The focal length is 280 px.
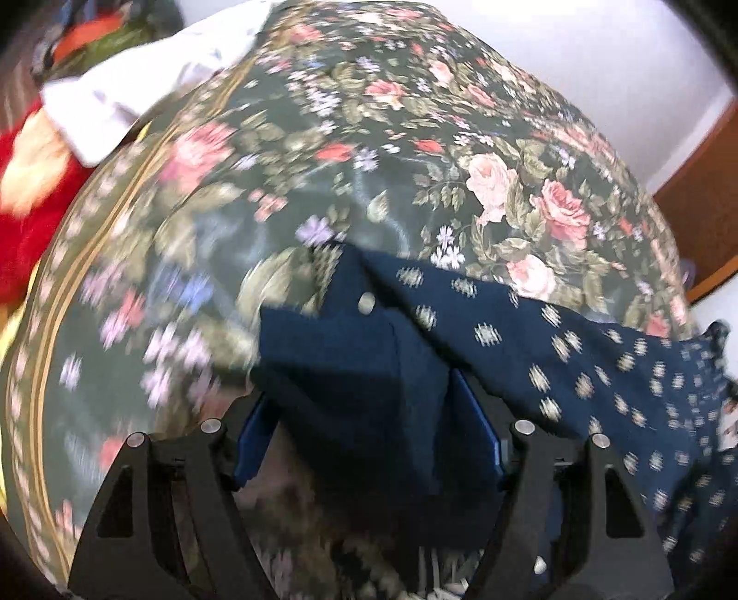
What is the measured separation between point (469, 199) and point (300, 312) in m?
0.12

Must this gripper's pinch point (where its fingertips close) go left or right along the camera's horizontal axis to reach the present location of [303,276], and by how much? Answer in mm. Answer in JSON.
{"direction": "left", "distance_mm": 30}

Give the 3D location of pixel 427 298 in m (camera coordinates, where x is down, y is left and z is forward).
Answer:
(0.000, -0.025, 0.119)

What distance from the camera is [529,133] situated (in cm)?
20.4

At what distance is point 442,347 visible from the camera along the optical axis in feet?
0.36

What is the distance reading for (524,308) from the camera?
0.388ft

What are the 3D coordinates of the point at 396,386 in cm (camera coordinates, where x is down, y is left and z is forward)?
(3.2, -1.0, 9.9)

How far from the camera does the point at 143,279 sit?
9.6 cm

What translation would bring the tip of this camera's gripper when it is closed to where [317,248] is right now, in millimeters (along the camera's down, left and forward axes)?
(-59, 25, 5)

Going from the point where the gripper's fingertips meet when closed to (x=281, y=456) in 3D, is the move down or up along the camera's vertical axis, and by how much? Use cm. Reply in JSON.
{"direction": "down", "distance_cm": 2.6}

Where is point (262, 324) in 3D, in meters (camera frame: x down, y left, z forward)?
(0.011, 0.043, 0.109)

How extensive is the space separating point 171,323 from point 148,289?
2.1 cm

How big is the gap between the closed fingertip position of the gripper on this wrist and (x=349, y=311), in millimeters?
31

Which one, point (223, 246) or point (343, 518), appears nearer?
point (343, 518)

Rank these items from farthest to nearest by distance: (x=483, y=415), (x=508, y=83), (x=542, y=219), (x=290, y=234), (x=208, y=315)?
(x=508, y=83), (x=542, y=219), (x=290, y=234), (x=208, y=315), (x=483, y=415)

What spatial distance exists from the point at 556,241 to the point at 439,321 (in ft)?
0.41

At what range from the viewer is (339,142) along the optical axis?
164 mm

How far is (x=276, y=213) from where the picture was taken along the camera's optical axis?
0.13 meters

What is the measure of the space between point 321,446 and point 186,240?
10.8 centimetres

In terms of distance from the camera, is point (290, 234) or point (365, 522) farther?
point (290, 234)

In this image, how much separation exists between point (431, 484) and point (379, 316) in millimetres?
70

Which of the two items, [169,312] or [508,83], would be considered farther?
[508,83]

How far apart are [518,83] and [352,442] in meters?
0.57

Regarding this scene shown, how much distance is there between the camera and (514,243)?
0.17 metres

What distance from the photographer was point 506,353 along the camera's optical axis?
0.348 ft

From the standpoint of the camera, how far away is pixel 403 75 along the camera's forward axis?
26.1 centimetres

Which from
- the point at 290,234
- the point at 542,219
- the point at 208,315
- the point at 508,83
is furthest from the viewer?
the point at 508,83
